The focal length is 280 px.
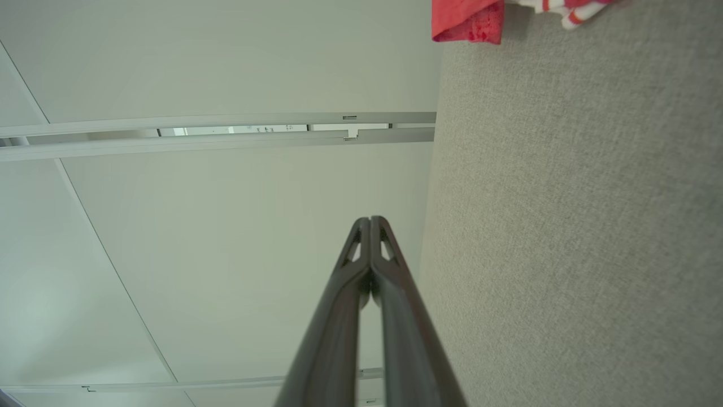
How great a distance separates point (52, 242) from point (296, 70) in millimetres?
864

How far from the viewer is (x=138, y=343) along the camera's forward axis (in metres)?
0.970

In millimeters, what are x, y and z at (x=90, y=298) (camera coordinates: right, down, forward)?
(-870, 316, 862)

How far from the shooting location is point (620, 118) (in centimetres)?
12.7

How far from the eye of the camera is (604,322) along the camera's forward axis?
13.9 cm

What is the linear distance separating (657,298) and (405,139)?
66.1 cm

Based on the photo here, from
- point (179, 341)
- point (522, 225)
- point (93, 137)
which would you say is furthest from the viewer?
point (179, 341)

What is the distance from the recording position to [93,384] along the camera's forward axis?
105.9 centimetres

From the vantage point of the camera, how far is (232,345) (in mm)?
1023

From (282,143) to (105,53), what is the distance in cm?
42.3

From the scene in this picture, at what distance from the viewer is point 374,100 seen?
0.692m

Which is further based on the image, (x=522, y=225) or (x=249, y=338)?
(x=249, y=338)

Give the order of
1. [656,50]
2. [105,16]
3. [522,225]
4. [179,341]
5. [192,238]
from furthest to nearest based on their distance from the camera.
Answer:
[179,341]
[192,238]
[105,16]
[522,225]
[656,50]

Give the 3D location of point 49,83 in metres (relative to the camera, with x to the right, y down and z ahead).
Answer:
(-0.717, -0.270, 0.603)

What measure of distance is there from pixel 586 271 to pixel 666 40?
112 millimetres

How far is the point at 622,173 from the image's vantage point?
127 mm

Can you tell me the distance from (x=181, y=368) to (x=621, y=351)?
4.459 ft

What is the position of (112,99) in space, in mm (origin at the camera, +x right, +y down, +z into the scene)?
(-580, -237, 632)

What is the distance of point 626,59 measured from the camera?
122 mm

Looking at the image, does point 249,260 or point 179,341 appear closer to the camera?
point 249,260

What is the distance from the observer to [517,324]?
8.19 inches

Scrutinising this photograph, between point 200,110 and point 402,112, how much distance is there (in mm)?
491

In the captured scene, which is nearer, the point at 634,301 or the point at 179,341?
the point at 634,301
